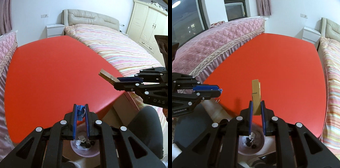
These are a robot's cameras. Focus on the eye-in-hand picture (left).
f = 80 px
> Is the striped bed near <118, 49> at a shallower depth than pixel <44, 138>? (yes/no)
No
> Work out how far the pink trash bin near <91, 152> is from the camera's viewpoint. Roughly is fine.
About 38 centimetres
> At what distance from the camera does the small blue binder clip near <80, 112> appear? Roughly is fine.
About 12 centimetres
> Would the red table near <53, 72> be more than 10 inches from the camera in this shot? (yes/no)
Yes
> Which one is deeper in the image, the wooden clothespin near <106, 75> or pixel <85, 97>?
Pixel <85, 97>
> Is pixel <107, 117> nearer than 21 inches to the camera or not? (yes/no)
No
